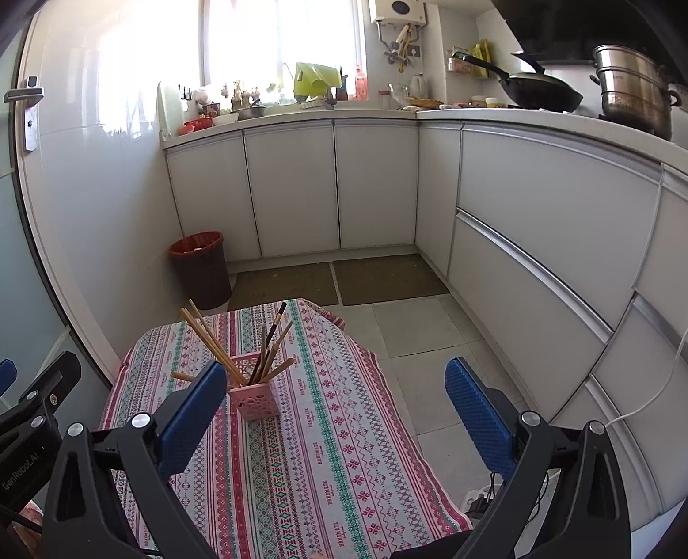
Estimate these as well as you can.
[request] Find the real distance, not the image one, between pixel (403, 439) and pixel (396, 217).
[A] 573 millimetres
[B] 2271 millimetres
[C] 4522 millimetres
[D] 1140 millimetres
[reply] D
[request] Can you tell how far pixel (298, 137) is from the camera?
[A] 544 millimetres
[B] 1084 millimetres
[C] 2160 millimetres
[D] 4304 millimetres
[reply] B
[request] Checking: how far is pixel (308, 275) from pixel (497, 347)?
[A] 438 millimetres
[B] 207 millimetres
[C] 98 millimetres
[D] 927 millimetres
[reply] D
